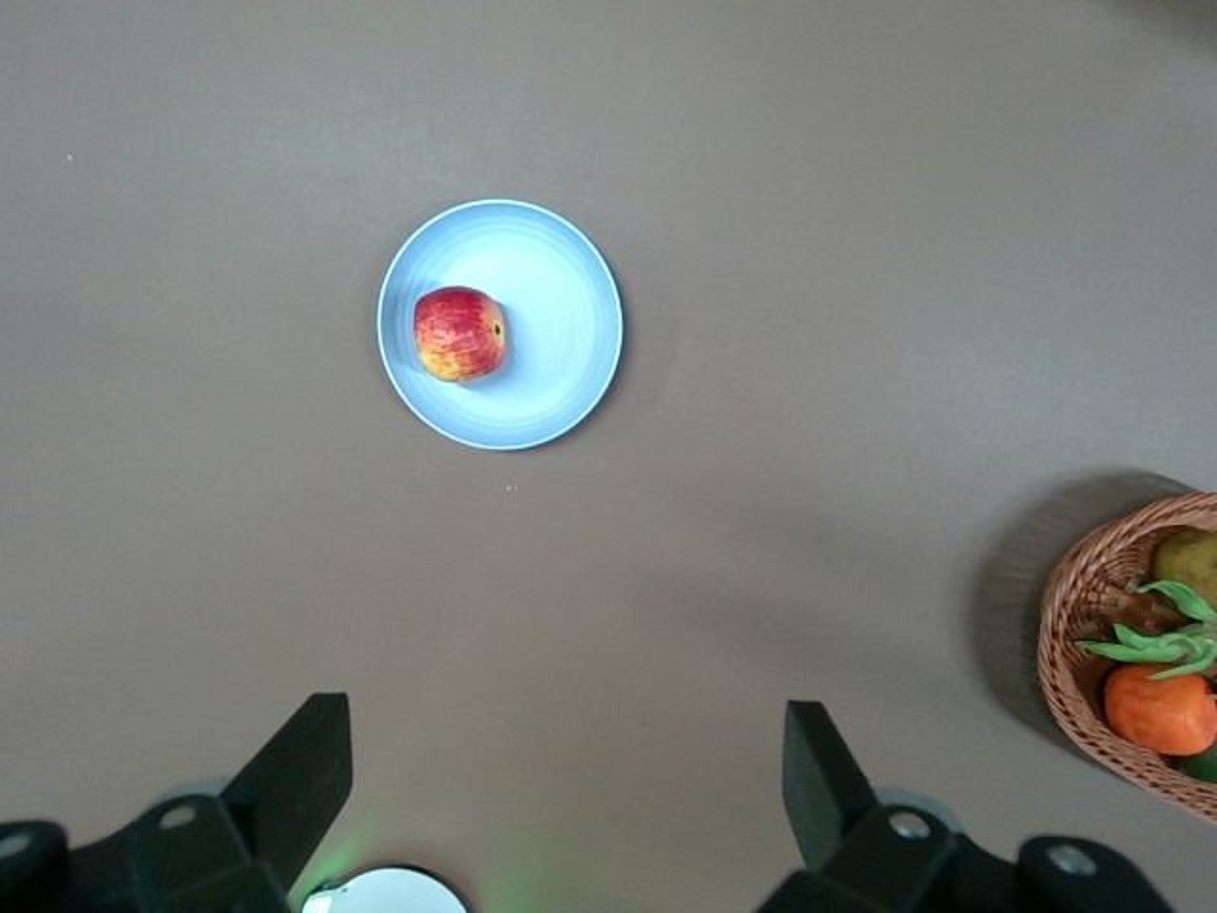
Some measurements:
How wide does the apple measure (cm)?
6.6 centimetres
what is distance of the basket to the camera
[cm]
60.5 centimetres
